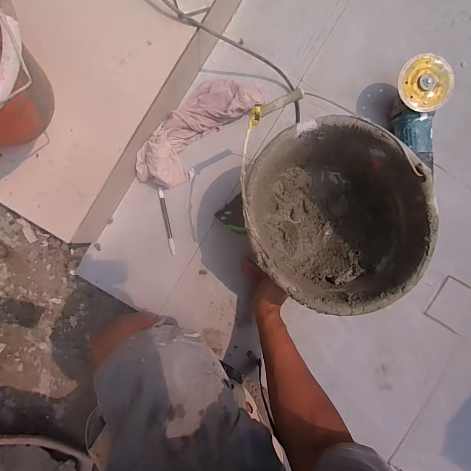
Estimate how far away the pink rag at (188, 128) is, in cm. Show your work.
Endpoints: (239, 83), (142, 182)
Physical size ≈ 27.4 cm
Apparent size = √((239 - 142)² + (182 - 83)²) = 139 px
Focal length ≈ 290 px
Depth = focal length × physical size / apparent size = 290 × 27.4 / 139 = 57.2 cm
